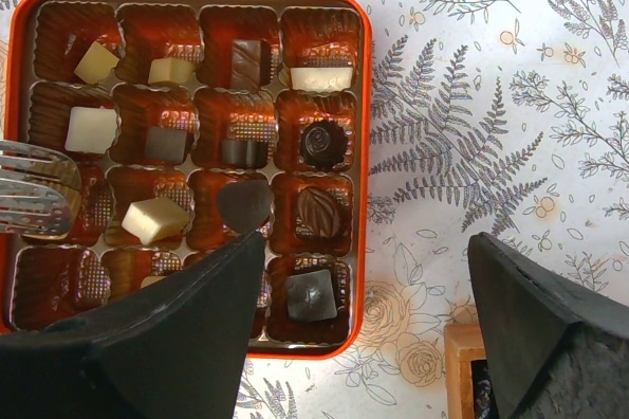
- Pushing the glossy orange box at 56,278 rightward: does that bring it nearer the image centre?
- Yes.
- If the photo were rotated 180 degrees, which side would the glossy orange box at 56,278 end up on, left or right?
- Right.
